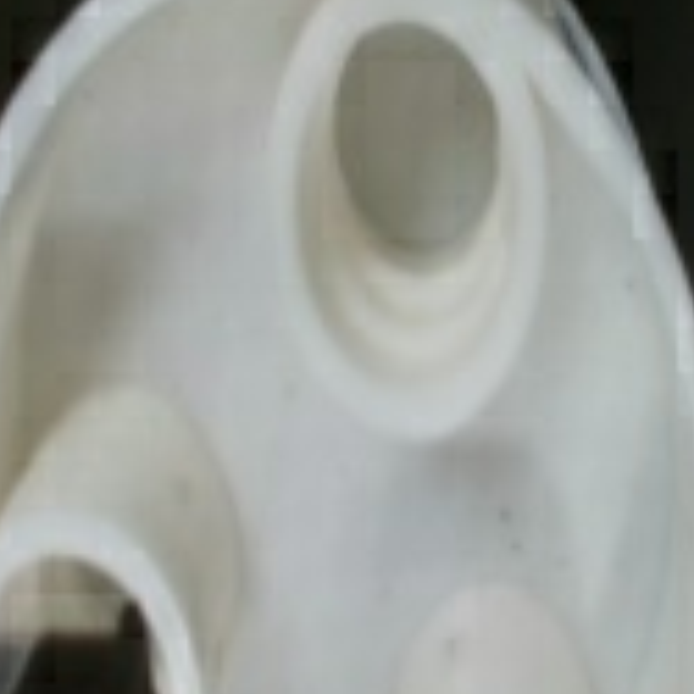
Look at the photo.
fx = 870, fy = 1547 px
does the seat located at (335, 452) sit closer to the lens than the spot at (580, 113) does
no
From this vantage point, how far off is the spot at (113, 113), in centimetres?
12.2 centimetres
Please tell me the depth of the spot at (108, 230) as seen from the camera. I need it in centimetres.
12.6 centimetres
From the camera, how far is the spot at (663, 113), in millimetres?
122 millimetres
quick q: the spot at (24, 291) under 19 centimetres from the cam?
yes
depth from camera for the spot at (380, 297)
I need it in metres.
0.115 metres
